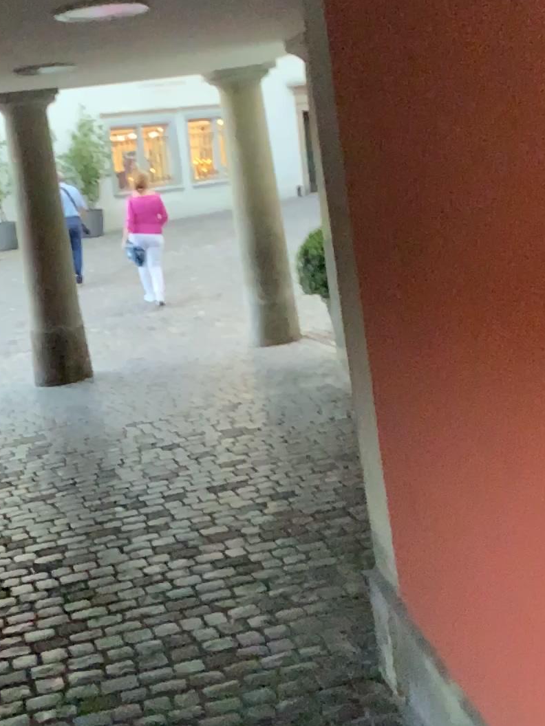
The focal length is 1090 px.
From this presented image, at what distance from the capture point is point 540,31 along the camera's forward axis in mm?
1392

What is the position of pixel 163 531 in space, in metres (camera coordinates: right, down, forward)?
(-0.43, 0.67, 4.37)

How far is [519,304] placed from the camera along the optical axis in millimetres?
1628

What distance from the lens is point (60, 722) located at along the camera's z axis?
9.54 ft

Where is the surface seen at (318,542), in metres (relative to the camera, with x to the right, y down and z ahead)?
(0.17, 0.65, 4.08)

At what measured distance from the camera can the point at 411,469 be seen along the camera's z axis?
241cm

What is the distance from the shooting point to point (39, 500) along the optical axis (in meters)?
4.96

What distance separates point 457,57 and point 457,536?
3.03 ft

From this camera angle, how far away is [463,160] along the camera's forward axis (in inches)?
69.4

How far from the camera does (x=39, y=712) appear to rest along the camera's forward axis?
2.98 metres

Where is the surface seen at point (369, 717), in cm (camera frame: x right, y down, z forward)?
(24, 87, 279)

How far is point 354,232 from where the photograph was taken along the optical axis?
2.55 m

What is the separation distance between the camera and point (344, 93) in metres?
2.40
